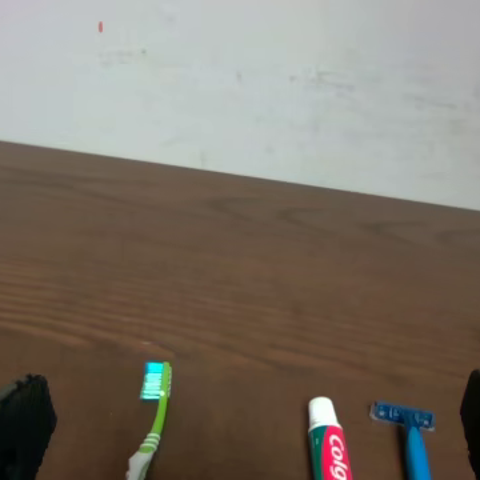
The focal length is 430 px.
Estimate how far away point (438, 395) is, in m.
0.322
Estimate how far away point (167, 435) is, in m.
0.264
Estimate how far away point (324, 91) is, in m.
0.536
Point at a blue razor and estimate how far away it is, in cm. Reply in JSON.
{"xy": [418, 419], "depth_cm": 29.3}
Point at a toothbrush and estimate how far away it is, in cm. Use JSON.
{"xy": [159, 371], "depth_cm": 29.6}
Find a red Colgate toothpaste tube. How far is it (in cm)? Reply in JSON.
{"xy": [328, 446], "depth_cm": 25.3}
